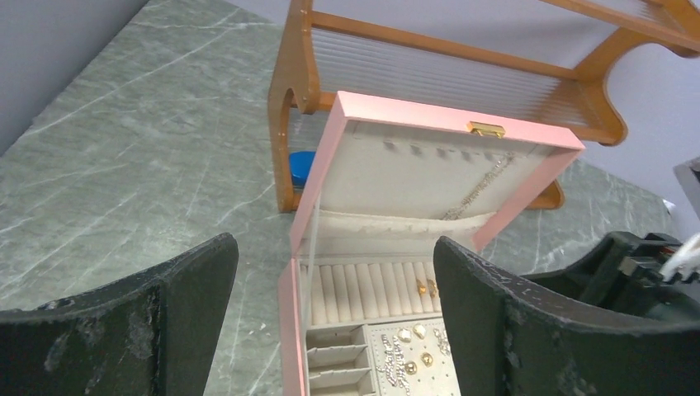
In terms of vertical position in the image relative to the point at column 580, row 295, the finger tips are further up.
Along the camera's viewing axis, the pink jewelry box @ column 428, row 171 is 319 millimetres out.
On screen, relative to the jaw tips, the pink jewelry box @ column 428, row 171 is higher.
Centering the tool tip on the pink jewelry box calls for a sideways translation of 76 millimetres to the right.
